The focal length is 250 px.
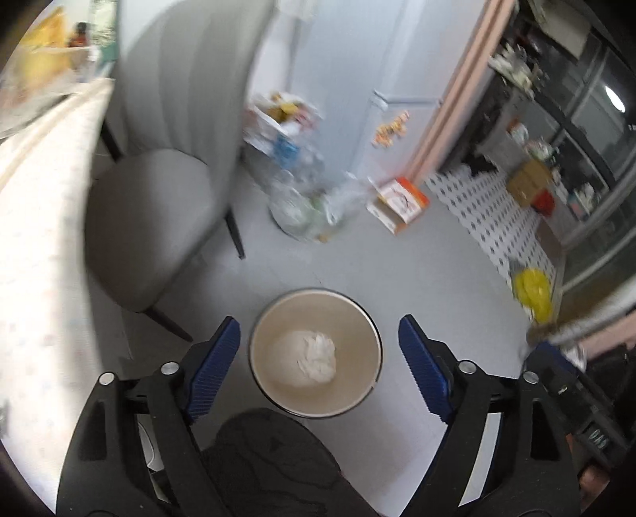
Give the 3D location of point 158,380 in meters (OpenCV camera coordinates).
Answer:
(-0.054, 0.042, 0.061)

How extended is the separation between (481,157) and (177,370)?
100.32 inches

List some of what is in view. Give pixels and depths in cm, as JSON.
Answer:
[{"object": "chair", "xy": [159, 191], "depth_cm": 48.5}]

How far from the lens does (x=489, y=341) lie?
0.937 meters

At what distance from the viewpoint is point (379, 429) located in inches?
27.22

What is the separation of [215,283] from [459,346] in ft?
3.470

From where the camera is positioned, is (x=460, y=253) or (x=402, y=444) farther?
(x=460, y=253)

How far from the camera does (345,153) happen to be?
0.908 metres

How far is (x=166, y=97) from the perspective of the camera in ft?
1.485

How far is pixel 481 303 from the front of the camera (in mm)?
1036

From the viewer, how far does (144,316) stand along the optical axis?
0.714 metres

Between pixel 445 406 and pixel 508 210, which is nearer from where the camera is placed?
pixel 445 406

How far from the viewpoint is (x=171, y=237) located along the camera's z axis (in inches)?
17.14

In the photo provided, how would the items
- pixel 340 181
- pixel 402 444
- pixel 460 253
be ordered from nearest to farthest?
pixel 402 444 < pixel 340 181 < pixel 460 253

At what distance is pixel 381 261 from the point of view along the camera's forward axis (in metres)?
1.038

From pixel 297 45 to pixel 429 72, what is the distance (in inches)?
21.76

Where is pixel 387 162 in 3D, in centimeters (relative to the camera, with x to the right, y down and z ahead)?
(30.4, -40.1, 97.9)

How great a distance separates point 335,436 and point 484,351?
793 millimetres
